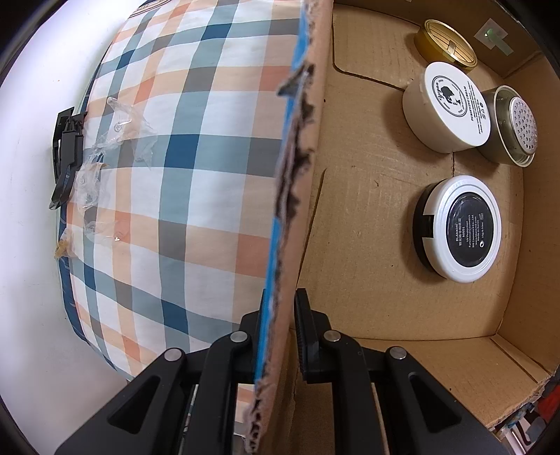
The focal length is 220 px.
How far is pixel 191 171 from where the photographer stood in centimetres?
16.0

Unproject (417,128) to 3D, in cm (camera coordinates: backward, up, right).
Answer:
(-12.3, 8.3, 10.3)

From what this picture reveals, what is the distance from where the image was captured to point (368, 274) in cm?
14.4

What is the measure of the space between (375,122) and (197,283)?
0.637 feet

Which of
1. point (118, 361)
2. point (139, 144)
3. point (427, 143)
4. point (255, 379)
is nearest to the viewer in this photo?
point (255, 379)

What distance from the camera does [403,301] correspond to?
14.3cm

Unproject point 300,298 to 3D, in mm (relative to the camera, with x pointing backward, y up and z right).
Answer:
(-109, -31, 9)

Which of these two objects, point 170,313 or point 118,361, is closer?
point 170,313

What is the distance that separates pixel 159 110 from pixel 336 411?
0.822ft

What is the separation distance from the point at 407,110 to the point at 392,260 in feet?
0.39

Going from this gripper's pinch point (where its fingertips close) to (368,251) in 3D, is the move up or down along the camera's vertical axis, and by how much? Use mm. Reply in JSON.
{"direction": "up", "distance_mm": 25}

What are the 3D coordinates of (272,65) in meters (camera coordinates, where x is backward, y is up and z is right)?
(-0.144, 0.151, -0.008)

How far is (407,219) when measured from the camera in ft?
0.45

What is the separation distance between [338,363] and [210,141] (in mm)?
172

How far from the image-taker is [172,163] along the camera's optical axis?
161 mm

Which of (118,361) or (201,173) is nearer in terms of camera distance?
(201,173)

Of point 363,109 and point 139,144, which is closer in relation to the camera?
point 363,109

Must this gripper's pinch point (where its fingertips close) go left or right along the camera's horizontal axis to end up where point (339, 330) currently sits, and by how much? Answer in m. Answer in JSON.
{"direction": "right", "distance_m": 0.044}

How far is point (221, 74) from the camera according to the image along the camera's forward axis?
0.15 meters

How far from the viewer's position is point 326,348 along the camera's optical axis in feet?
0.24

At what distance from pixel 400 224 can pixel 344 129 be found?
8.0 centimetres

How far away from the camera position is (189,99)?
0.15 metres

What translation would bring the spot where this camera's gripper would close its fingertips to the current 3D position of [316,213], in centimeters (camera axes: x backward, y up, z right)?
(-1.4, 5.2, 2.3)

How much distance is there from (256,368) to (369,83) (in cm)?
20.1

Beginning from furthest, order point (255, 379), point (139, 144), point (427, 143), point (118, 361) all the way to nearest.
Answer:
point (118, 361) > point (139, 144) > point (427, 143) > point (255, 379)

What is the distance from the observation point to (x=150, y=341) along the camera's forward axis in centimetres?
18.8

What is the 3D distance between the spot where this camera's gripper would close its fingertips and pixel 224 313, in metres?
0.07
